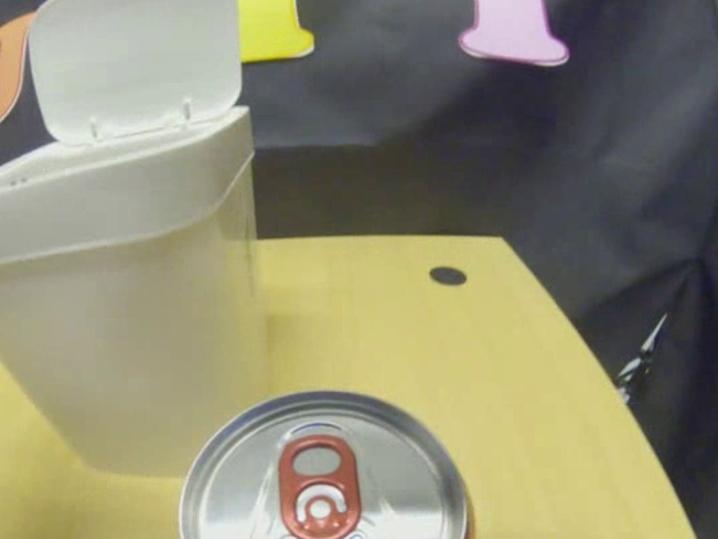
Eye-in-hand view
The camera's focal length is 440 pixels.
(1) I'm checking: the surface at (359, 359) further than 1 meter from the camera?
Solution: No
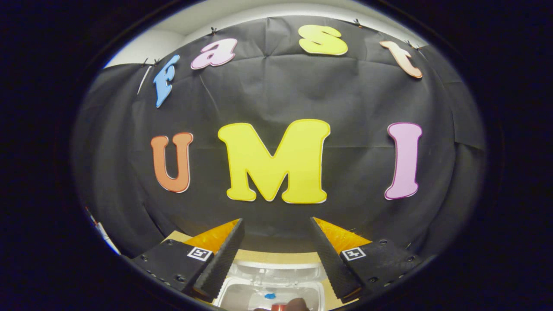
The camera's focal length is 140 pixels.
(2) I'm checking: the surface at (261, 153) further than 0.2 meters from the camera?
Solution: Yes
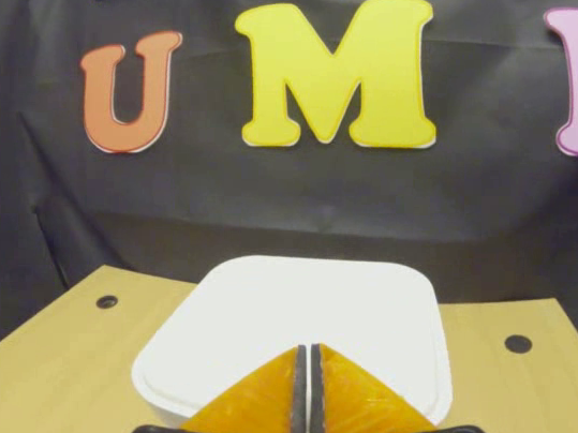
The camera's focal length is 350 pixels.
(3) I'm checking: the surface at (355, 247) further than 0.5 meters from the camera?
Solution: Yes
